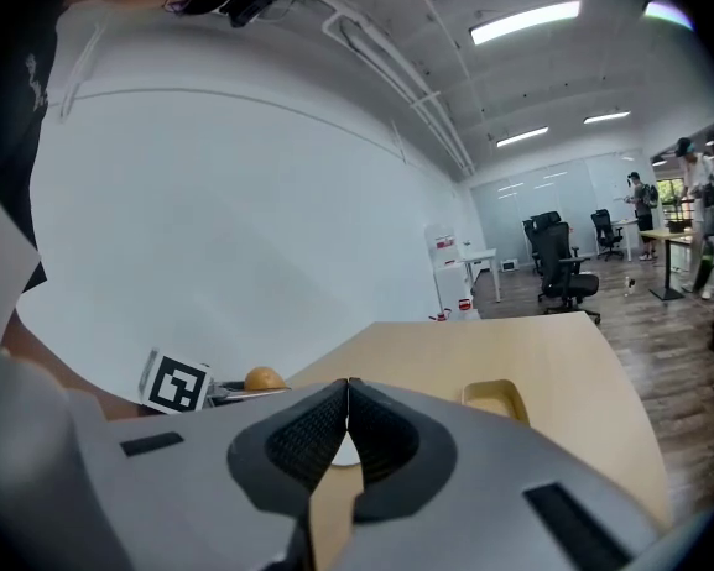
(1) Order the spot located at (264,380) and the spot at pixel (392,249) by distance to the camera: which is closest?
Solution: the spot located at (264,380)
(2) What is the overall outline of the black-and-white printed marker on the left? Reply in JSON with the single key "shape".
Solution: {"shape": "square"}
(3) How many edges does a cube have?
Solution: Twelve edges
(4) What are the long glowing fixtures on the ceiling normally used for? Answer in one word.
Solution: Lighting
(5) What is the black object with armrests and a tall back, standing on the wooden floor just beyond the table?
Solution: It is an office chair.
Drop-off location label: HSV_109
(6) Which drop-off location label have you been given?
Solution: The drop-off location label is HSV_109.
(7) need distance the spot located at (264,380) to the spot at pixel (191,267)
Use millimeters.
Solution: ~496 mm
